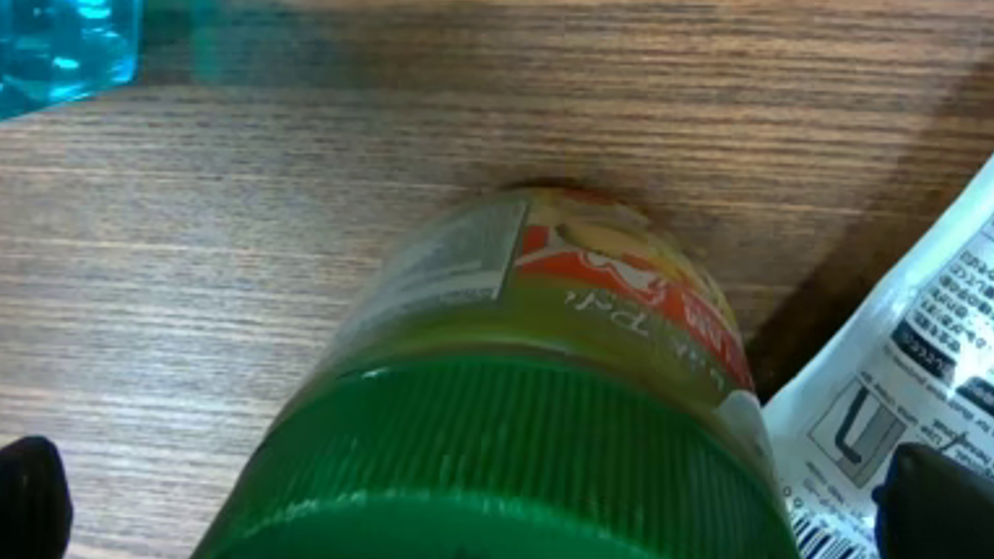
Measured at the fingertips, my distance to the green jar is twenty-eight millimetres.
